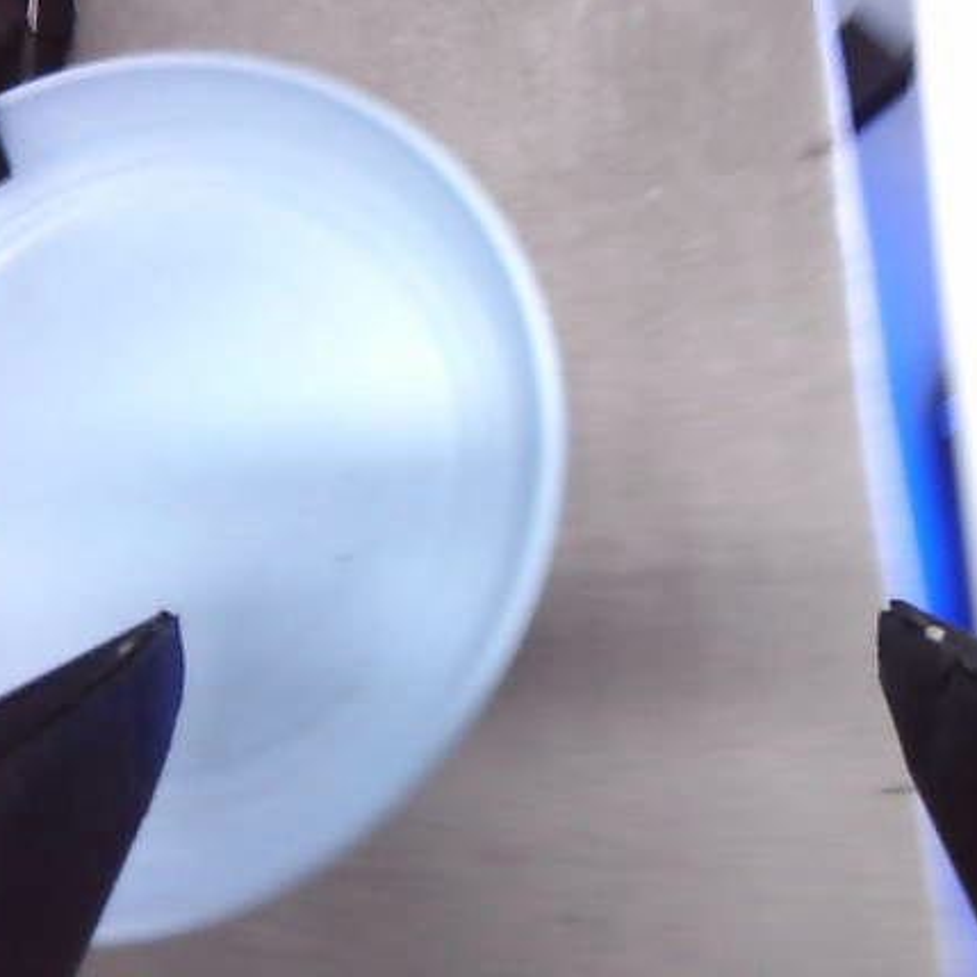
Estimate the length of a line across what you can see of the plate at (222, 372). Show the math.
True size ~ 17.2 cm
Edges: (177, 55), (177, 930)
Apparent size = 930 - 55 = 875 px
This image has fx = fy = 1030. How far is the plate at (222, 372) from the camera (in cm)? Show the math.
Depth = focal length * true size / apparent size = 1030 * 17.2 / 875 = 20.2 cm
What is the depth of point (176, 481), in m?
0.220
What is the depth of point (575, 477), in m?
0.379
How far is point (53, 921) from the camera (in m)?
0.101
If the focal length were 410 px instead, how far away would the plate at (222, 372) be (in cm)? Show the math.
Depth = focal length * true size / apparent size = 410 * 17.2 / 875 = 8.1 cm
